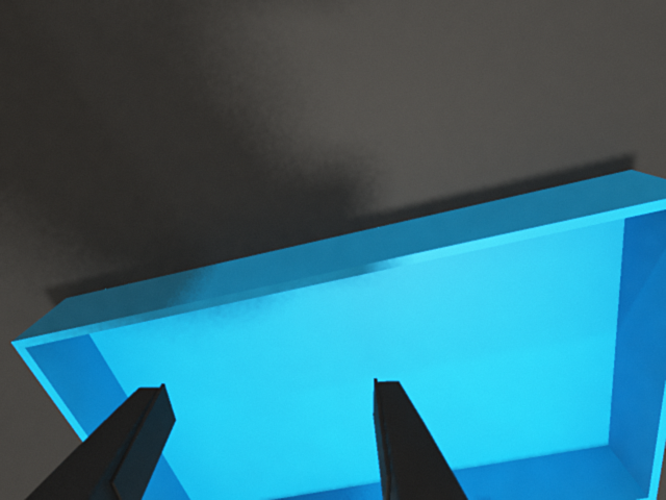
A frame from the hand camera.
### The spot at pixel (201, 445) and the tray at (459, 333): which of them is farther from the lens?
The spot at pixel (201, 445).

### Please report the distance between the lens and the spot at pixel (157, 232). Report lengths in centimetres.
14.5 centimeters.

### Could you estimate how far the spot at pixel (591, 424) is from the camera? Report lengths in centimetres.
18.2 centimeters.

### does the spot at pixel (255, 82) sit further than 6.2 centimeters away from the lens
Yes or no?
Yes.

